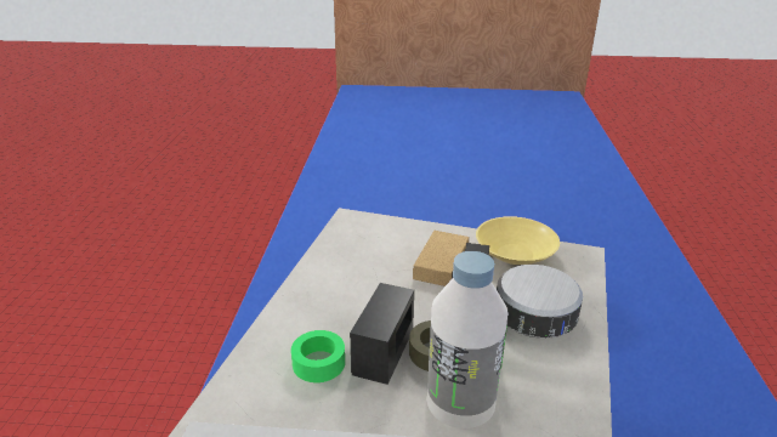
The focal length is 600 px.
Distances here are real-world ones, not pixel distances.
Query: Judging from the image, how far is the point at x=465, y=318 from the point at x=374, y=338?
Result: 4.0 inches
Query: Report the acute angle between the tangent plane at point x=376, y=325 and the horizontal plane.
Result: 0°
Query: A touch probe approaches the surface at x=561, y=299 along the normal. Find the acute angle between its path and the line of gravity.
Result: 0°
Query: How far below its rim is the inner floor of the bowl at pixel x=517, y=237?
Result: 0.9 inches
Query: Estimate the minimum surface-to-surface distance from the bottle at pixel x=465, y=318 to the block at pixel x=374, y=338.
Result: 1.4 inches
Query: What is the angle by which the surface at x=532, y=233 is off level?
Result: 41°
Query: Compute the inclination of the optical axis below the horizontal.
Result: 30°
